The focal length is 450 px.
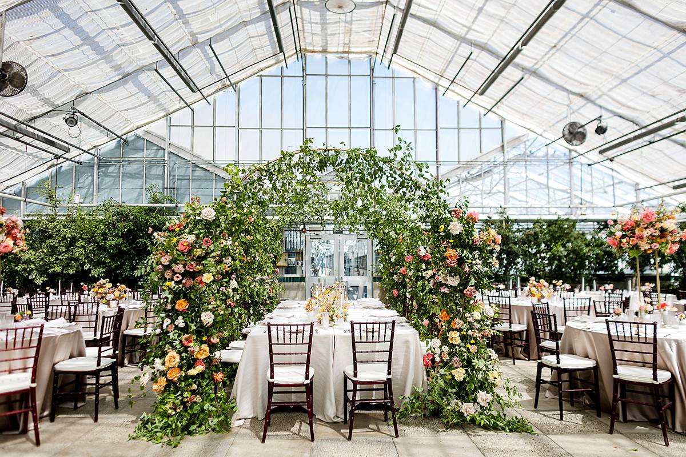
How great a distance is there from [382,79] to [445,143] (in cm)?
291

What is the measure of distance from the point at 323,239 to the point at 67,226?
22.9 ft

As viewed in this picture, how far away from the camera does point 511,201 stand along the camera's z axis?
1383 cm

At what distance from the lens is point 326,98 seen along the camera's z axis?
571 inches

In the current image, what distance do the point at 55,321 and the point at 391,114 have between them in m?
11.6

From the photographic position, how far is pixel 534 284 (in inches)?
277

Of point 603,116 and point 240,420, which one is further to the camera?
point 603,116

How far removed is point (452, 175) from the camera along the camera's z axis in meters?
14.1

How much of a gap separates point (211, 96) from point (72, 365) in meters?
11.4

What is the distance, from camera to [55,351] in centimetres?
432

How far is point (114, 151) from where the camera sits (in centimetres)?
1363

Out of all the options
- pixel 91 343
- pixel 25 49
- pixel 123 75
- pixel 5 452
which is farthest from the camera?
pixel 123 75

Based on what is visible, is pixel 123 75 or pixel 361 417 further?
pixel 123 75

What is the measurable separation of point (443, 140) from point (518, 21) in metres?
5.77

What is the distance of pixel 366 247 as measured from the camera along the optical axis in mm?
14039

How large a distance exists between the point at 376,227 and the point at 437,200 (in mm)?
2537

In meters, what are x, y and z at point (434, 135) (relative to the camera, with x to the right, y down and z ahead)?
(2.92, -2.96, 14.33)

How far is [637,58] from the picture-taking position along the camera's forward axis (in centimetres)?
786

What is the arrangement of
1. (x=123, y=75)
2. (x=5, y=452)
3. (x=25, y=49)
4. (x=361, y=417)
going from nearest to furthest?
(x=5, y=452)
(x=361, y=417)
(x=25, y=49)
(x=123, y=75)

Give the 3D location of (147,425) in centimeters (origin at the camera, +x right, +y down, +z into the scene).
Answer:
(-171, 172, 392)

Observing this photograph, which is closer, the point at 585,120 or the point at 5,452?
the point at 5,452

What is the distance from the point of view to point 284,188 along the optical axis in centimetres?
504

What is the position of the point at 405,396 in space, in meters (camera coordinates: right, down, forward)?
(0.60, 1.63, 4.35)
